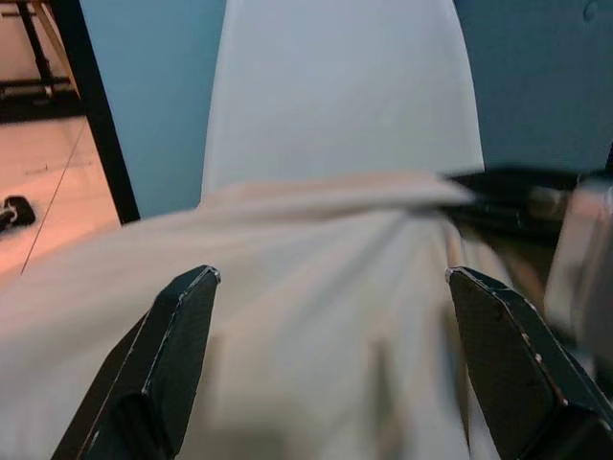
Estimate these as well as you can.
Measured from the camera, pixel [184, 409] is 8.4cm away.
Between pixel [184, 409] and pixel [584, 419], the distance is 7.6cm.
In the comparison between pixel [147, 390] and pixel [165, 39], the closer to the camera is pixel [147, 390].
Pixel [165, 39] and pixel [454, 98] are 35.4cm apart.
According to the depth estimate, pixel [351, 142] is 48.2cm from the camera.
